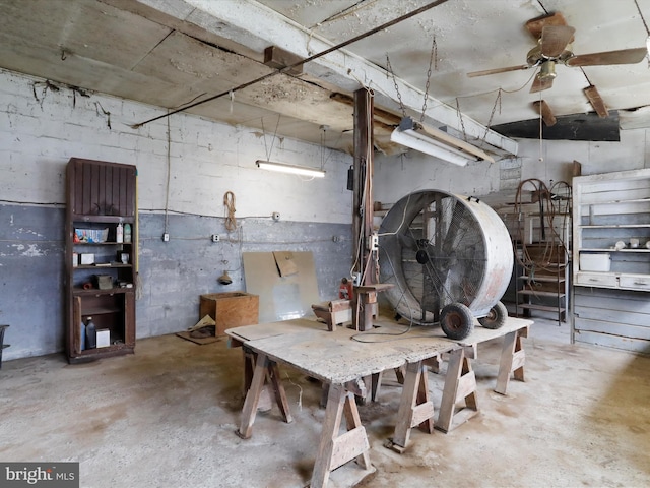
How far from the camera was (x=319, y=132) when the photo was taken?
5.95m

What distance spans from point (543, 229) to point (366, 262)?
11.5ft

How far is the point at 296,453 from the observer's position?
2.26m

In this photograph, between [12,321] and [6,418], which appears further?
[12,321]

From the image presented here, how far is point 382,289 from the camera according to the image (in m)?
2.94

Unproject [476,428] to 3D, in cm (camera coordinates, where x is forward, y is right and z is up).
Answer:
(259, 105, -127)

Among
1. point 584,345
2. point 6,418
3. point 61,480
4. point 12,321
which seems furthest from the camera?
point 584,345

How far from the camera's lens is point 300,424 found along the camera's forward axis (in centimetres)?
262

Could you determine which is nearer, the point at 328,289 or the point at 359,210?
the point at 359,210

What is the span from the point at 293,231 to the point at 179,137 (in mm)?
2262

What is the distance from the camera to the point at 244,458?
2209 millimetres

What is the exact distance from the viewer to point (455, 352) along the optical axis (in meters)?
2.64

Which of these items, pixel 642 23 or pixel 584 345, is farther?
pixel 584 345

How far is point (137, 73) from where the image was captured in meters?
3.83

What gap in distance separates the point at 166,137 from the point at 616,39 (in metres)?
4.84

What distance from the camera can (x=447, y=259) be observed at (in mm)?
2951

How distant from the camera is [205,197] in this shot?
5.29m

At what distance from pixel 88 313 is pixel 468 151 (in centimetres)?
432

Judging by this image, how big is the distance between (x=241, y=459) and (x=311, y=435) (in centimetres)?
49

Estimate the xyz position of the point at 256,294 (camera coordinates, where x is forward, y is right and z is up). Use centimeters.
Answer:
(564, -103, -76)

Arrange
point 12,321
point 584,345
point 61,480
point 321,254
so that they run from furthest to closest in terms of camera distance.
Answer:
point 321,254 → point 584,345 → point 12,321 → point 61,480

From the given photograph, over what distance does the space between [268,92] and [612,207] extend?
4.36 meters

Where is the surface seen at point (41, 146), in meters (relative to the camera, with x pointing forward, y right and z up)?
(4.03, -3.05, 1.04)
